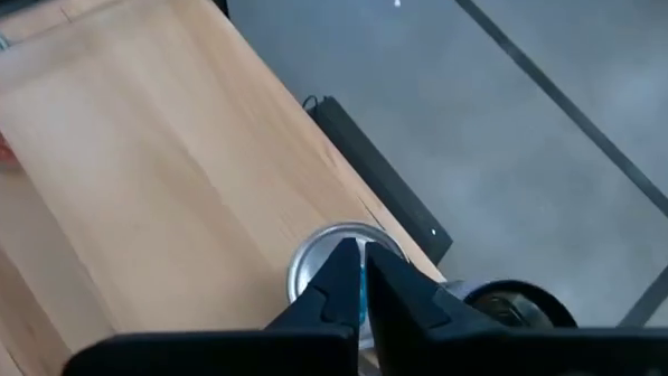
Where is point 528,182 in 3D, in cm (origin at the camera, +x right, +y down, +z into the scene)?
(77.5, -2.0, 143.3)

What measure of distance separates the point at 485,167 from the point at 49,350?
1.41m

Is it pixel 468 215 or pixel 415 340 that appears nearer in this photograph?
pixel 415 340

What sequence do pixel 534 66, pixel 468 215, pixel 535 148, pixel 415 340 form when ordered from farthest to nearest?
pixel 534 66 → pixel 535 148 → pixel 468 215 → pixel 415 340

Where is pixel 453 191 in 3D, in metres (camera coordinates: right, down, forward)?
(0.457, 0.015, 1.382)

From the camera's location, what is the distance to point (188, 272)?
0.864 ft

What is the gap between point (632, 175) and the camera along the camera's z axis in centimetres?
150.5

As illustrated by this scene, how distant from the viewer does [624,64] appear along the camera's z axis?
1677mm

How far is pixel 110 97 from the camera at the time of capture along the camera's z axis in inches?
11.52

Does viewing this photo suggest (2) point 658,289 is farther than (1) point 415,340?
Yes

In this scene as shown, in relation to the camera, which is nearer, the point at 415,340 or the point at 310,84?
the point at 415,340

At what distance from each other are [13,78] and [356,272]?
0.35 meters

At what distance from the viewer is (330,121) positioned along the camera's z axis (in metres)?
0.81

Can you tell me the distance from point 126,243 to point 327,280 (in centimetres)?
24.1

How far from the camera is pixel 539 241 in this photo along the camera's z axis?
136.5 cm

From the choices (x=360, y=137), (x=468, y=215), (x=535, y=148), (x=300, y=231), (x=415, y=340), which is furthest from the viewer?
(x=535, y=148)

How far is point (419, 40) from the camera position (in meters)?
1.57

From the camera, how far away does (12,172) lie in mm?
408

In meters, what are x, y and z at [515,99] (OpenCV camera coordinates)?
(0.775, -0.380, 1.543)

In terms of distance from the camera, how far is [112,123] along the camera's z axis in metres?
0.29

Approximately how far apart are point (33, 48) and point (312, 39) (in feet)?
4.33

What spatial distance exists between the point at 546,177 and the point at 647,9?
1160mm

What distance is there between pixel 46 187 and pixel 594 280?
5.405 ft
